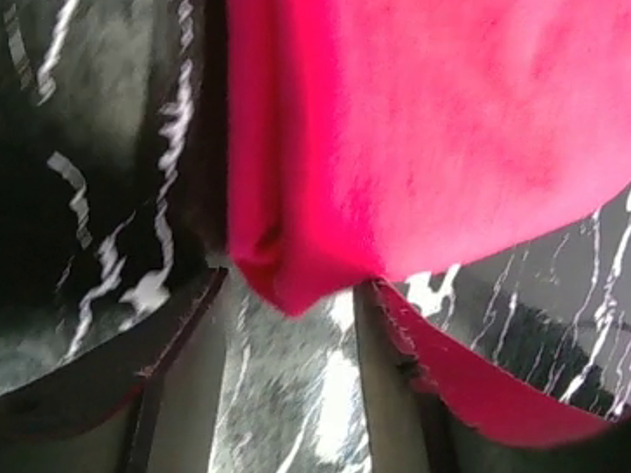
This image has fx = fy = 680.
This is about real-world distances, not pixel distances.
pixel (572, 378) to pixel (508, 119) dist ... 20 centimetres
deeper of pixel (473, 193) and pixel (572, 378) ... pixel (572, 378)
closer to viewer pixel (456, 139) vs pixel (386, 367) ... pixel (386, 367)
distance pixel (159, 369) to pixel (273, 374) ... 9 centimetres
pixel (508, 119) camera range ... 15 centimetres
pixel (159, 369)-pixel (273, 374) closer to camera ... pixel (159, 369)
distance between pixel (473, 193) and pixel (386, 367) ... 6 centimetres
